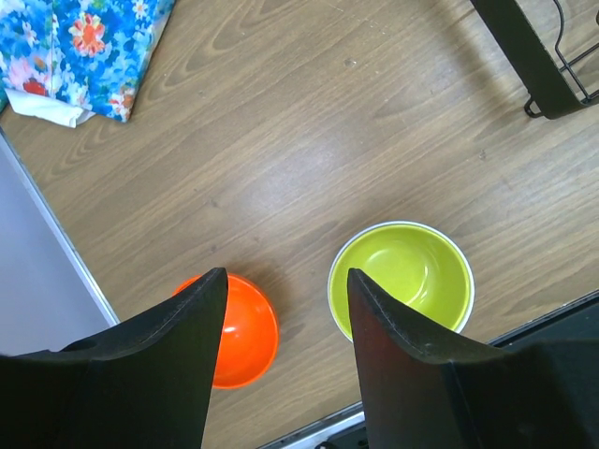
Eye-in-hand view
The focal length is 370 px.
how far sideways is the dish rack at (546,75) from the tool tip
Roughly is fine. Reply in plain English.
Measured sideways from the fingers, the position of the dish rack at (546,75) is 19cm to the right.
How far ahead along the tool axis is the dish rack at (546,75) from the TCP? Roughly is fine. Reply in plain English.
Ignoring sideways offset, the dish rack at (546,75) is ahead of the fingertips along the tool axis by 18cm.
